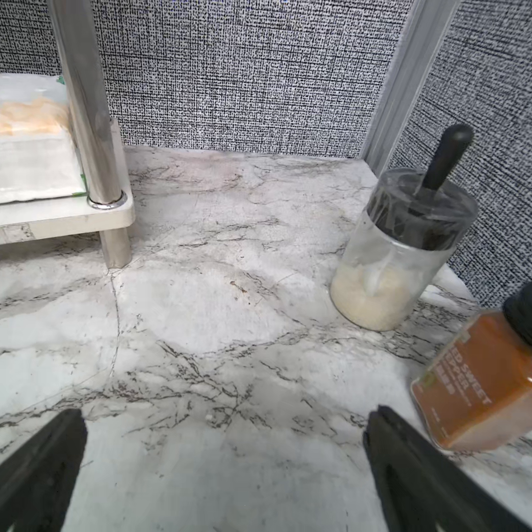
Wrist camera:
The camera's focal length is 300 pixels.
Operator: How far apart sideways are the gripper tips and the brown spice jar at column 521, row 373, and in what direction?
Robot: That's 5.4 in right.
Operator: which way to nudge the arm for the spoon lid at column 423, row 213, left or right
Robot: The answer is right.
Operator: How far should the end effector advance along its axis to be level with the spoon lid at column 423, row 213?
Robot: About 4.5 in along the axis.
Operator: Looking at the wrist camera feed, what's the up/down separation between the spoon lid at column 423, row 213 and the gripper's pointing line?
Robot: 1.1 in up.
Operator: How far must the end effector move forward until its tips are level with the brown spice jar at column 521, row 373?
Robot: Approx. 1.6 in.
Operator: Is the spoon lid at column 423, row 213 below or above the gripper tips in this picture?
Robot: In the picture, the spoon lid at column 423, row 213 is above the gripper tips.
